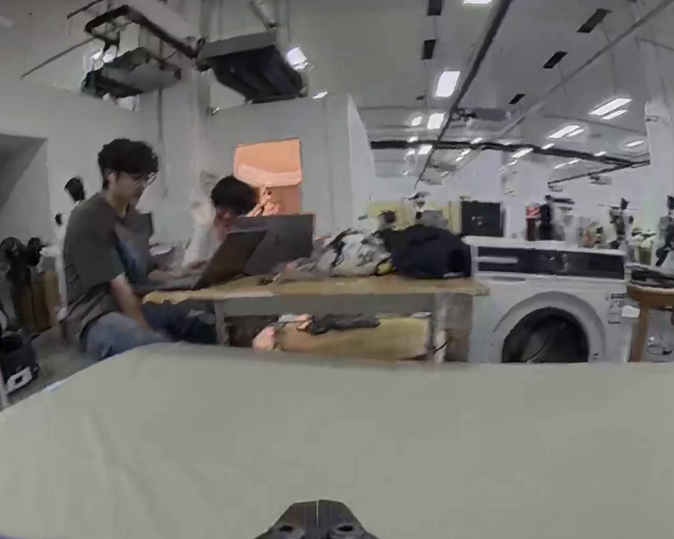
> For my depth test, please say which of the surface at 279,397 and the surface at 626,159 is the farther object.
surface at 626,159
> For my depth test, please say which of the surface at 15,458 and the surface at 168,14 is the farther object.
surface at 168,14
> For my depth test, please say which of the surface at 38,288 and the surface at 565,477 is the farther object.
surface at 38,288
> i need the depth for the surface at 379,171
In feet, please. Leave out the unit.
26.6
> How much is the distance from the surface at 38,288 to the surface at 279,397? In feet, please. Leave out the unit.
13.9
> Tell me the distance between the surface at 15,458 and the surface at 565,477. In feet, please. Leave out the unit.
2.7
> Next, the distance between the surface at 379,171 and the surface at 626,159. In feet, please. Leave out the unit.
19.1
